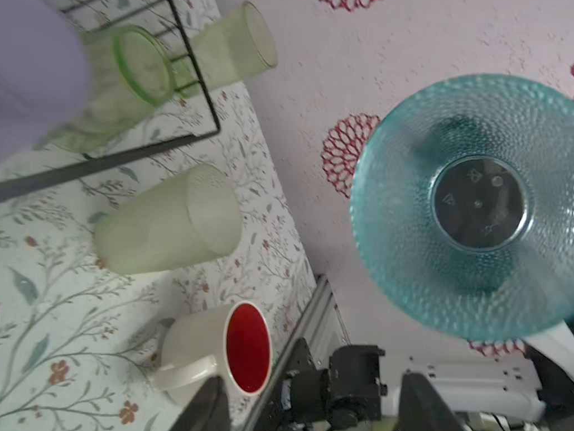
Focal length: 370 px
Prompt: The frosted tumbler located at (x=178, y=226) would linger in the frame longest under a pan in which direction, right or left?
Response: Left

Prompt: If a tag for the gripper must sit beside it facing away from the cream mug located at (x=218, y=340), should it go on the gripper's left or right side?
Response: Right

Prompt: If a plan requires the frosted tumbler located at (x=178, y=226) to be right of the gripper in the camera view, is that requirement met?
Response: No

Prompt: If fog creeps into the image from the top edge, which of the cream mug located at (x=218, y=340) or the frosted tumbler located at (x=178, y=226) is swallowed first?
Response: The frosted tumbler

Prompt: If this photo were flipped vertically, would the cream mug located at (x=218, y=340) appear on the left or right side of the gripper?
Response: Left

